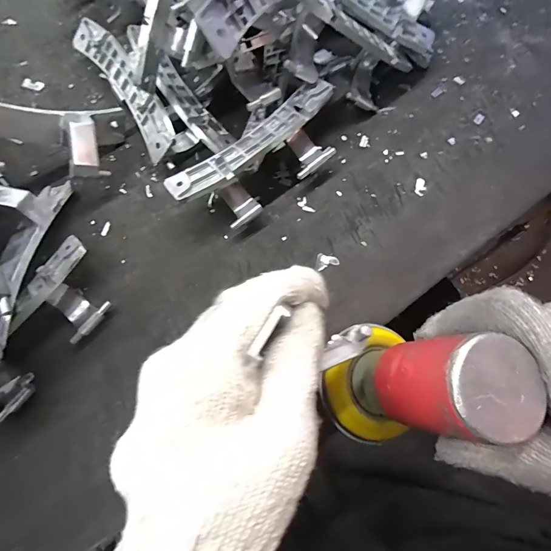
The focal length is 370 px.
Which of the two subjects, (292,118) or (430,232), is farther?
(430,232)

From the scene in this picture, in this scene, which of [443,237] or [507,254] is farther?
[507,254]

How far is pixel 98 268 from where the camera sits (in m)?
0.305

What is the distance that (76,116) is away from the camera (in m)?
0.293

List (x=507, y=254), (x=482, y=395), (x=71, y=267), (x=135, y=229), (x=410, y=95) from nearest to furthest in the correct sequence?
(x=482, y=395)
(x=71, y=267)
(x=135, y=229)
(x=410, y=95)
(x=507, y=254)

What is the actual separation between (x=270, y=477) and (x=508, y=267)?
1240 millimetres

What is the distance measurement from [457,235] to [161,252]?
25.5cm

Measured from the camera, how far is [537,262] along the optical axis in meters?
1.141

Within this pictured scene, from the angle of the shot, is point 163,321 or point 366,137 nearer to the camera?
point 163,321

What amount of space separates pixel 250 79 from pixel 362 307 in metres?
0.209

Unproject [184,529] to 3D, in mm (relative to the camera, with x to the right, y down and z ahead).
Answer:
(-30, 85, 122)

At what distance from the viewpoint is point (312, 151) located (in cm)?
31.2

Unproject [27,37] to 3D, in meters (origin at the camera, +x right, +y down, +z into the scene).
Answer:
(-0.245, -0.235, 0.362)

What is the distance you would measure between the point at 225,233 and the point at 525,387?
0.774 feet

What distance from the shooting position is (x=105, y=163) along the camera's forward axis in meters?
0.328

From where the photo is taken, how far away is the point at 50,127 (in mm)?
290

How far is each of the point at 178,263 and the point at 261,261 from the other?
0.227 ft

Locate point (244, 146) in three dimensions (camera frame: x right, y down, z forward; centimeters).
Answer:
(-2.4, -10.0, 28.5)

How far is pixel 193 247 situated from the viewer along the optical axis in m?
0.310

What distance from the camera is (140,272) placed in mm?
303

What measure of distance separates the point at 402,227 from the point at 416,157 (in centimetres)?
7.1

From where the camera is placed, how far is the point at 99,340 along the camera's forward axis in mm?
287

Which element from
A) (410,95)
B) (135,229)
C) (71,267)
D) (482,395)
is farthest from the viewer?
(410,95)
